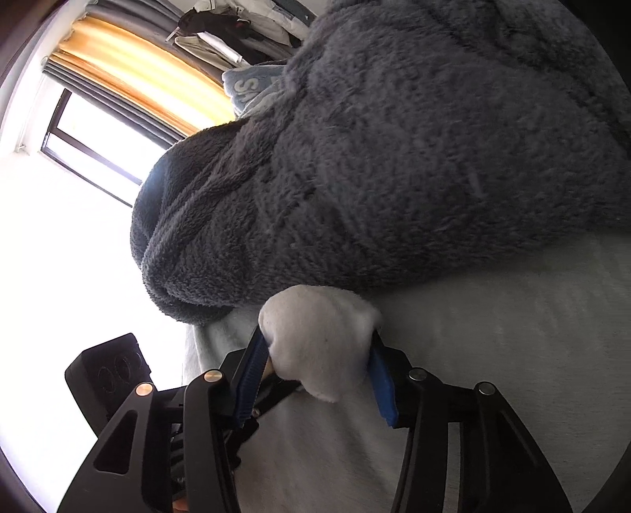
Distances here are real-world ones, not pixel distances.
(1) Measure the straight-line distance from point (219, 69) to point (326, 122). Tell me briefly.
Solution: Best guess: 62.9 inches.
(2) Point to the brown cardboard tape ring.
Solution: I can't spot any brown cardboard tape ring.
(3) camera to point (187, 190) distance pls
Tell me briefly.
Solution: The camera is 8.7 inches from point (187, 190).
